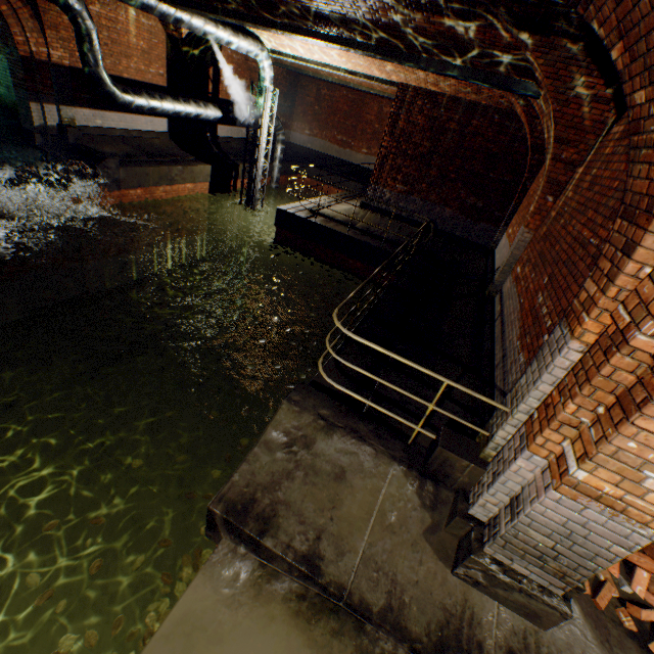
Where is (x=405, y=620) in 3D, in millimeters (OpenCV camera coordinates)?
(656, 2465, 2744)

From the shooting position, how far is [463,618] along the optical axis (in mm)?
2844

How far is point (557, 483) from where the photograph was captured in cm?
236

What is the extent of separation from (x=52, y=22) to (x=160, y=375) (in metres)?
10.6

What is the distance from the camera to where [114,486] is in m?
7.72

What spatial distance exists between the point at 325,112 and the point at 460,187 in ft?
46.7

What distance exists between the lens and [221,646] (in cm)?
257

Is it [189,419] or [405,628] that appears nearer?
[405,628]

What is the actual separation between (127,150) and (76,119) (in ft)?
5.22

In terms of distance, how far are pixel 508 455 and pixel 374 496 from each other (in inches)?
54.4

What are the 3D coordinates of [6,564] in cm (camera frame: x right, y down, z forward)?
(-619, 459, 632)

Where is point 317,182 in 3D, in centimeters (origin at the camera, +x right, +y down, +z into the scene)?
(-62, -919, 2078)

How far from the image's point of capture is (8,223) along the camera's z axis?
8922 mm

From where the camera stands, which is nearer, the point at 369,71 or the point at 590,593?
the point at 590,593

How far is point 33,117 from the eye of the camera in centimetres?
1008

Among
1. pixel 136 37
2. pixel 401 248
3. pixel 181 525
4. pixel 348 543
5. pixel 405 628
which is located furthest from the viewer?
pixel 136 37

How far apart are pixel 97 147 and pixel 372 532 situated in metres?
14.3

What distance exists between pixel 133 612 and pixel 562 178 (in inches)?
433

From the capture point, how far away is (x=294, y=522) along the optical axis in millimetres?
3154

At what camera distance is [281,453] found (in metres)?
3.62

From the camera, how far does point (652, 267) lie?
6.89 feet

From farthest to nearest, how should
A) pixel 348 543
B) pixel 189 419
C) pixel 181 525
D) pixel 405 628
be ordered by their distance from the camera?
pixel 189 419, pixel 181 525, pixel 348 543, pixel 405 628

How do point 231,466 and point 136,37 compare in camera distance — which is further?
point 136,37
